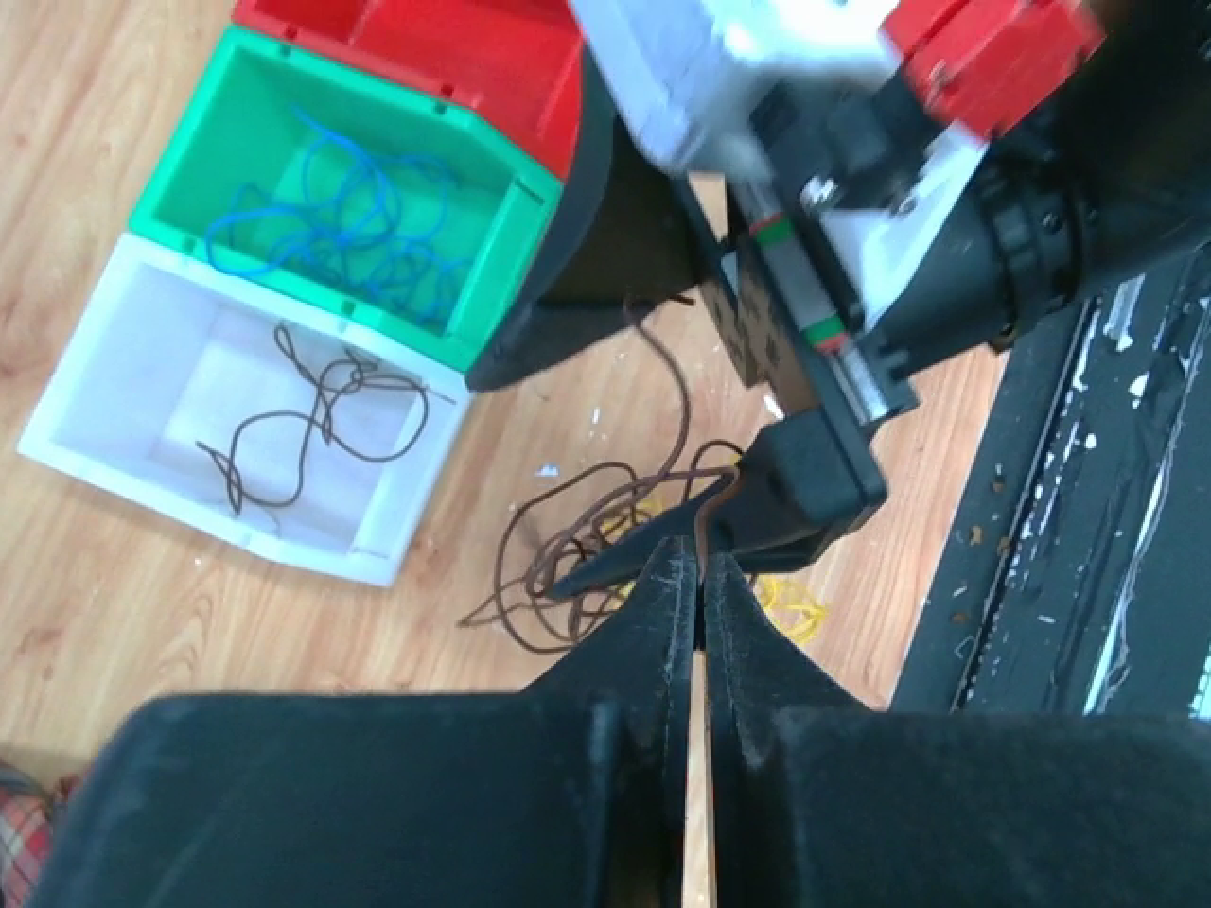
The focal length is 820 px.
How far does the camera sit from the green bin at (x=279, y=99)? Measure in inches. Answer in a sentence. The green bin at (x=279, y=99) has a depth from the camera of 18 inches.
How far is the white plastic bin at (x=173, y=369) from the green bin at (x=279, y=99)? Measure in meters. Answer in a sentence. The distance separating the white plastic bin at (x=173, y=369) and the green bin at (x=279, y=99) is roughly 0.16 meters.
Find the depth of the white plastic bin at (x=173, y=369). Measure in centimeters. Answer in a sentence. Relative to the camera, the white plastic bin at (x=173, y=369) sits at a depth of 46 centimeters.
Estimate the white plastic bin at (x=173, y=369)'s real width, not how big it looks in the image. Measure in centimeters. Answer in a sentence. A grasp on the white plastic bin at (x=173, y=369) requires a jaw opening of about 12 centimeters.
